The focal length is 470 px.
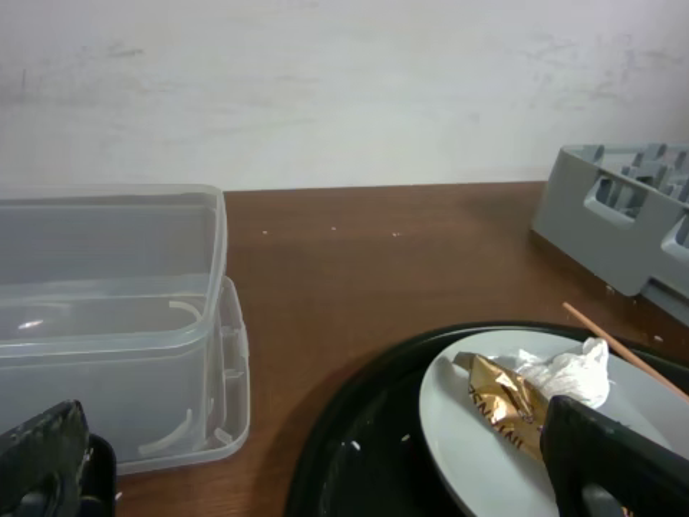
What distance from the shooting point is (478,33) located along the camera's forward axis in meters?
0.608

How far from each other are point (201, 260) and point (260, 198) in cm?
23.6

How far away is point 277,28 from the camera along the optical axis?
1.752ft

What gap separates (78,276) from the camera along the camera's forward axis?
383mm

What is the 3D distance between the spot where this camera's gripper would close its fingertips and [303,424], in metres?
0.225

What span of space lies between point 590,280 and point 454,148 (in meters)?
0.275

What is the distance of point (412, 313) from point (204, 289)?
0.609 ft

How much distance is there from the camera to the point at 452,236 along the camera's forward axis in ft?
1.843

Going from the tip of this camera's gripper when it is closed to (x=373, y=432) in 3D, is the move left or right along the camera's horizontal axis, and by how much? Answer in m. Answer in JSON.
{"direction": "right", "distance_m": 0.025}

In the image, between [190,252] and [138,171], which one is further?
[138,171]

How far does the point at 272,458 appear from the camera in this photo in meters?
0.281

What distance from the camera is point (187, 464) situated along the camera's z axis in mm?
265

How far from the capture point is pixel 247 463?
0.910 ft

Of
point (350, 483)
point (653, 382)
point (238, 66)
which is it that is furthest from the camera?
point (238, 66)

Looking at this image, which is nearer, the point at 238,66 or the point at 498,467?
the point at 498,467

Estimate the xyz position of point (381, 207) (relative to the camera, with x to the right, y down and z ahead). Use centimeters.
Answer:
(4.7, -6.7, 61.7)

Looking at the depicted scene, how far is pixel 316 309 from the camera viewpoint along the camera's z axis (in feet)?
1.368

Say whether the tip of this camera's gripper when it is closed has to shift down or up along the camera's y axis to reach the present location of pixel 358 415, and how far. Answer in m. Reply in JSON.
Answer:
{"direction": "down", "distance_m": 0.068}

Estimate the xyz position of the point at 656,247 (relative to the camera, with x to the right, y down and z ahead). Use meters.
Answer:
(0.292, -0.010, 0.449)

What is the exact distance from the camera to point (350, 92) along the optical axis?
0.597m

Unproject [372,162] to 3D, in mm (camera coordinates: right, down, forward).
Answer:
(38, -134, 657)

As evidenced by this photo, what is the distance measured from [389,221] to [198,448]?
1.238 ft

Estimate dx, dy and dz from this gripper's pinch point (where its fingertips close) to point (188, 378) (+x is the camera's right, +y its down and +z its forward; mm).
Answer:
(-71, 25, 130)

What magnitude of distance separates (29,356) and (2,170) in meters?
0.448

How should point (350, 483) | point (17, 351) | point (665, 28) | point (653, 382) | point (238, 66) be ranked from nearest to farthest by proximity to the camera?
1. point (17, 351)
2. point (350, 483)
3. point (653, 382)
4. point (238, 66)
5. point (665, 28)

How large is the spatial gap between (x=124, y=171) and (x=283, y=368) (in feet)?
1.203

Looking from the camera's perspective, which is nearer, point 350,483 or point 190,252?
point 350,483
